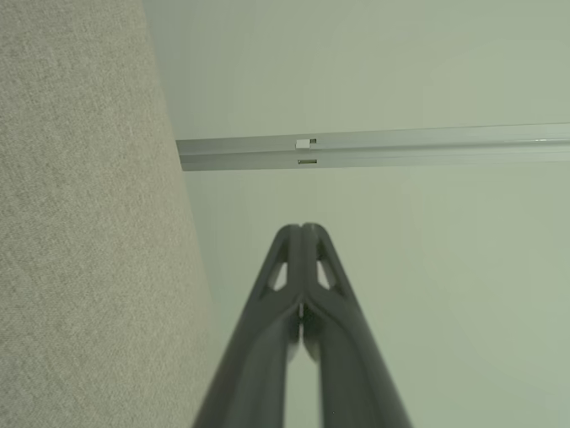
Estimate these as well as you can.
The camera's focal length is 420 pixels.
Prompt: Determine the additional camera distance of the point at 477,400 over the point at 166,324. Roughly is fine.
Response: 658 millimeters

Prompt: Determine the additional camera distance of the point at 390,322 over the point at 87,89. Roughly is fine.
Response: 675 millimeters

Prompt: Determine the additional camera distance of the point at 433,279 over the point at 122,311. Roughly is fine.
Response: 563 millimeters

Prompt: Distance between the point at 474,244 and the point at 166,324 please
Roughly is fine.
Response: 641 millimeters

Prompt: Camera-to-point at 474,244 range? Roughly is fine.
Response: 789 millimeters

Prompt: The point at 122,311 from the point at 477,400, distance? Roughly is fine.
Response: 1030 millimeters

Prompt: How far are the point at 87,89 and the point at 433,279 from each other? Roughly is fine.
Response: 766 millimeters

